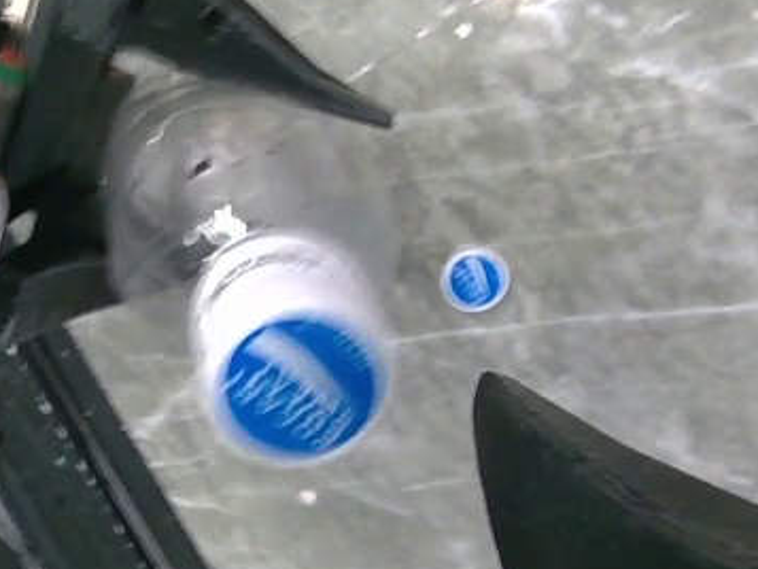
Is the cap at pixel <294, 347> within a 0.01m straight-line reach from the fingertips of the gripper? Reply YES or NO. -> NO
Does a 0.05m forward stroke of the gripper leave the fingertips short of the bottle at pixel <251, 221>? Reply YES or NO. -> NO
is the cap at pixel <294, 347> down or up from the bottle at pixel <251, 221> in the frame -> down
